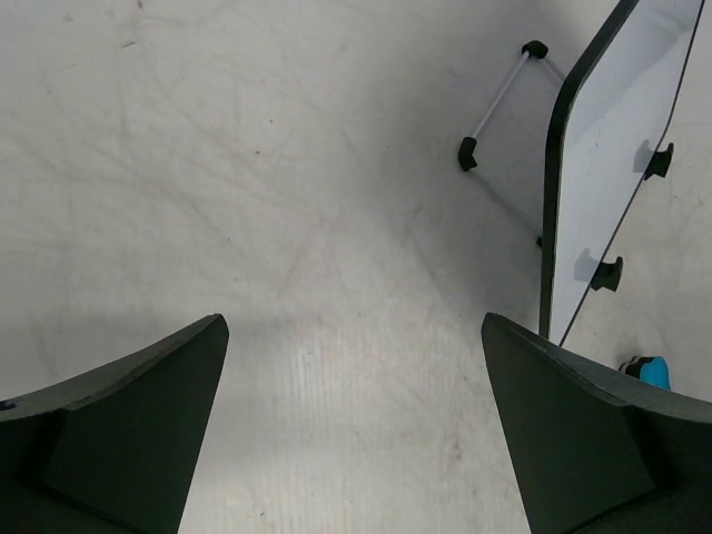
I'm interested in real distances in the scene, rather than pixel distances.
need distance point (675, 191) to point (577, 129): 375 mm
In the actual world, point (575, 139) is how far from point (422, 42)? 203 mm
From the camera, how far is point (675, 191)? 452 mm
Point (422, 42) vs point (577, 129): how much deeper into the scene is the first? 160 mm
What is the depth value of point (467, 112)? 338 mm
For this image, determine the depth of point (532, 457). 109 mm
